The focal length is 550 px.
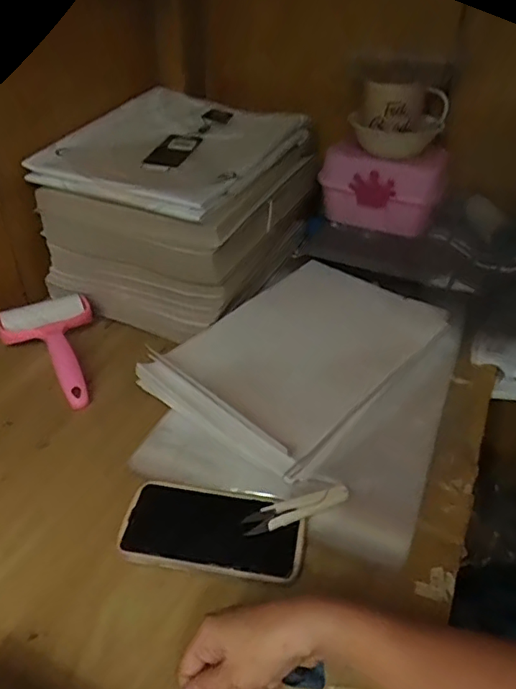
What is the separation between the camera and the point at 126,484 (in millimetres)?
538

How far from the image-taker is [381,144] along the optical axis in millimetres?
780

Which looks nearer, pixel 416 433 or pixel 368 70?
pixel 416 433

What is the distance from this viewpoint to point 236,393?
628mm

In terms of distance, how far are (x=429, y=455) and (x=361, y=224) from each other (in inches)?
15.56

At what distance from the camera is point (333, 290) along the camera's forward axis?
0.77 meters

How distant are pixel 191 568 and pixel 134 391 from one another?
0.752ft

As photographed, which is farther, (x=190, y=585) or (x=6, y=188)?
(x=6, y=188)

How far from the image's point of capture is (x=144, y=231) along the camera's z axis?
66.5 centimetres

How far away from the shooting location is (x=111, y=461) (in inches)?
22.21

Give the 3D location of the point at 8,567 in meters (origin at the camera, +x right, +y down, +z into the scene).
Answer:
(-0.217, 0.193, 0.477)

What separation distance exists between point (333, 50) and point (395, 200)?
1.057 ft

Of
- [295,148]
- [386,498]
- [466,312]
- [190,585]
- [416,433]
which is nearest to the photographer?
[190,585]

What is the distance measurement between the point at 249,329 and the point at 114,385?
0.18 meters

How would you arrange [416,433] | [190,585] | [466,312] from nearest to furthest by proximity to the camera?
[190,585] < [416,433] < [466,312]

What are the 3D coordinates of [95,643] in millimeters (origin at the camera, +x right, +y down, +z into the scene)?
(-126, 231, 424)

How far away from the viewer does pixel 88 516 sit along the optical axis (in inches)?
20.27

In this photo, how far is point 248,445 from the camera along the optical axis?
542mm

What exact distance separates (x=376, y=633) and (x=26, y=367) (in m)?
0.51

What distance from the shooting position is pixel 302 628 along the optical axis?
337mm

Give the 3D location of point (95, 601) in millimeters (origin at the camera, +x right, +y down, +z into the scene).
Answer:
(-133, 211, 449)

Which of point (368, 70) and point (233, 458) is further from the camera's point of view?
point (368, 70)

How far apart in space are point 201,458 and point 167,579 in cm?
13.0
